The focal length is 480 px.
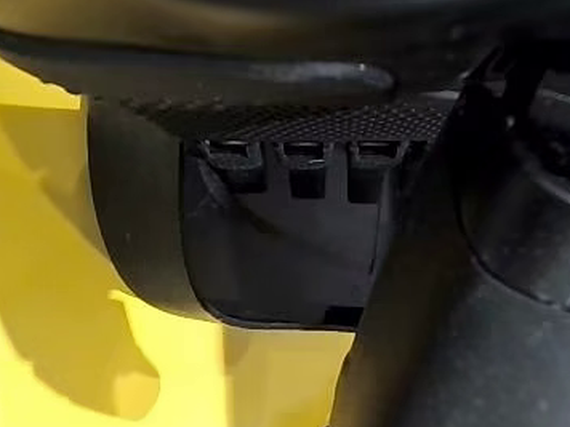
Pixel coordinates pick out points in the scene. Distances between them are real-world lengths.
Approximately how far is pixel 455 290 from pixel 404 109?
0.092 ft

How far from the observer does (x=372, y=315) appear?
7.6 centimetres

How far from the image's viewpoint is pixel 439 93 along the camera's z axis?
0.07 meters

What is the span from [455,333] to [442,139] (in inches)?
1.05

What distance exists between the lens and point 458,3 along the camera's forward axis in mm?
49

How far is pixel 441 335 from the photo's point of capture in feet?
0.20

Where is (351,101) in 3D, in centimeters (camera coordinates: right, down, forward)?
(0.9, -1.6, 6.7)

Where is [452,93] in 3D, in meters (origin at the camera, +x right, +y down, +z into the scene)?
(0.024, -0.017, 0.066)

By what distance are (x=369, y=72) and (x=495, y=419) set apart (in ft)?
0.16

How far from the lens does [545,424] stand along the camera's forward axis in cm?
6.0

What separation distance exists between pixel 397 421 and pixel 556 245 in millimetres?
35

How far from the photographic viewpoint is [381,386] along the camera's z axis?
0.07m

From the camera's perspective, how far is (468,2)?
0.05 m

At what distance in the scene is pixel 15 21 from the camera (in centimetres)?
6.6

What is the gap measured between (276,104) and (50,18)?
0.03 m

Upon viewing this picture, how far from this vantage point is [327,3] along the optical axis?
0.05 m

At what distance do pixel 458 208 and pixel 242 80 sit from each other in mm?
33

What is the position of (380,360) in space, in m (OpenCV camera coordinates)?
(0.015, 0.023, 0.073)
